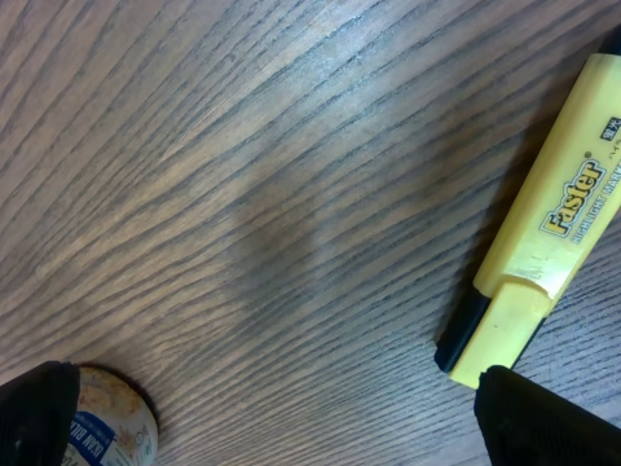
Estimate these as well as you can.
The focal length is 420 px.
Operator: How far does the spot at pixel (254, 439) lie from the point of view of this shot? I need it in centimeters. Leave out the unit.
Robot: 19.8
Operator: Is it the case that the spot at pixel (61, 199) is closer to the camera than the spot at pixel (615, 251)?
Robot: nope
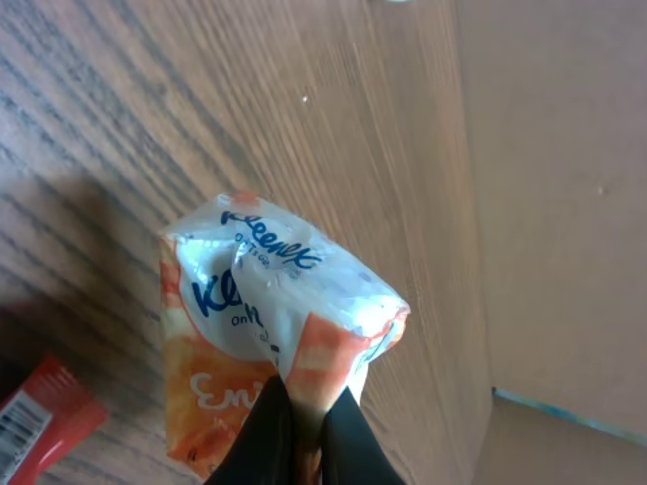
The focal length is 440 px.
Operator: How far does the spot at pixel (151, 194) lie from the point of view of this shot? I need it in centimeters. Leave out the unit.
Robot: 13.4
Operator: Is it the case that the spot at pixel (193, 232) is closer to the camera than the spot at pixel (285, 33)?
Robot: yep
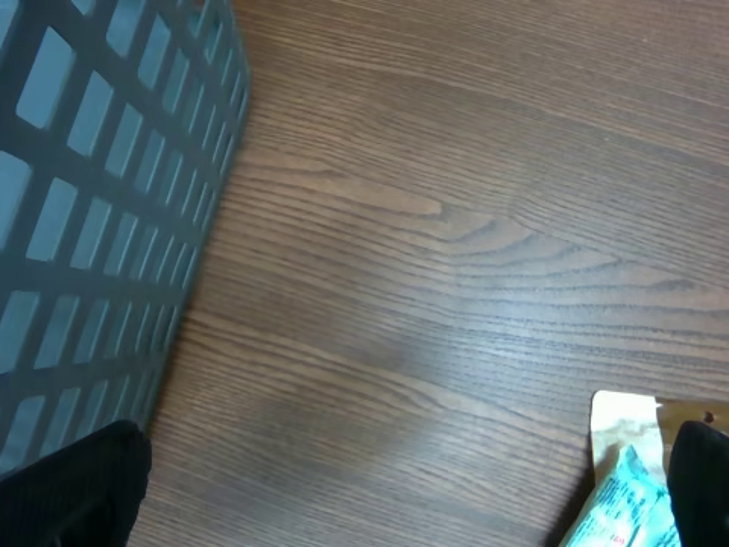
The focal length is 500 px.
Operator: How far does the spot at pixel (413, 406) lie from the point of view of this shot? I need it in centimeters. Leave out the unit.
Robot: 33.3
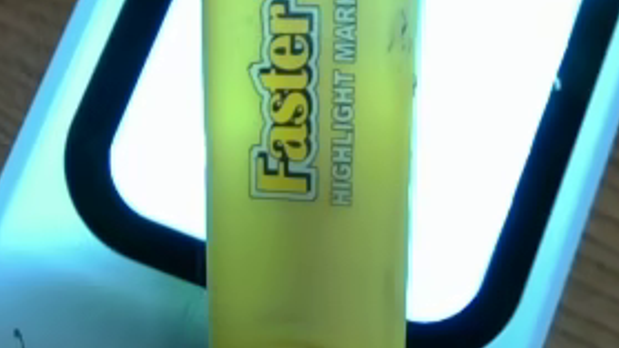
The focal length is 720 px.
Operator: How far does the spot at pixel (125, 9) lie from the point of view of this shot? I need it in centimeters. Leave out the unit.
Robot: 13.0
